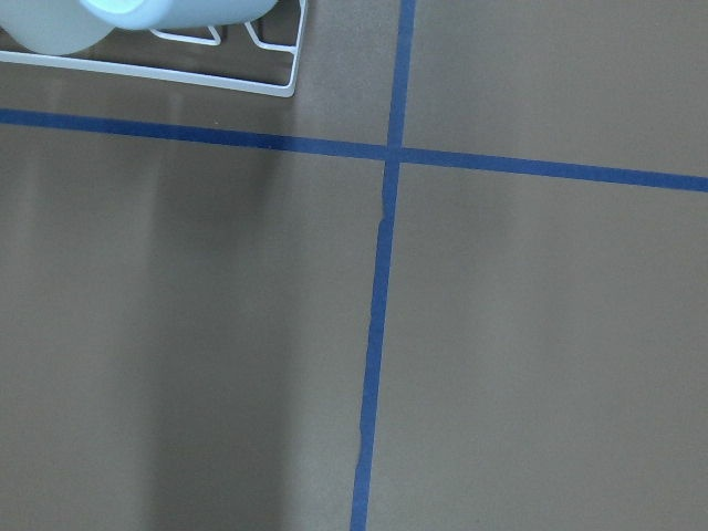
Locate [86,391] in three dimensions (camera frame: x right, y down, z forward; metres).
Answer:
(-0.172, 0.081, 0.327)

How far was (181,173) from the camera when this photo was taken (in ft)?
1.10

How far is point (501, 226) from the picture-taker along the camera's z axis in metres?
0.34

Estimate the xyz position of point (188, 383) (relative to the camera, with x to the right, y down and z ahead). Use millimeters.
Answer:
(-107, 77, 328)

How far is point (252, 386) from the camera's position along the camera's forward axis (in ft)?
1.08

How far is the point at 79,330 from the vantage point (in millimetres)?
328

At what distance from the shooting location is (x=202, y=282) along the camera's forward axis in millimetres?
331

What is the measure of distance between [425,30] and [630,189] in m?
0.17

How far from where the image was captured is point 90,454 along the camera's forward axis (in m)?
0.33

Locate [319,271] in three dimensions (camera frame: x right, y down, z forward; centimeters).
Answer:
(-2.4, 0.5, 33.3)

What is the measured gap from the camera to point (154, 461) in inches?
12.80

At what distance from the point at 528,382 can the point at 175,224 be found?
0.25 metres

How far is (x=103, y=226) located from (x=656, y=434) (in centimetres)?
38.4

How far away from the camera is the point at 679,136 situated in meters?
0.34

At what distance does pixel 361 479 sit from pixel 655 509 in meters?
0.19

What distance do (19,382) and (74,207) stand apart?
11.7 centimetres

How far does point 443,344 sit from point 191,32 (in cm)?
26.3

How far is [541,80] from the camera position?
341 mm
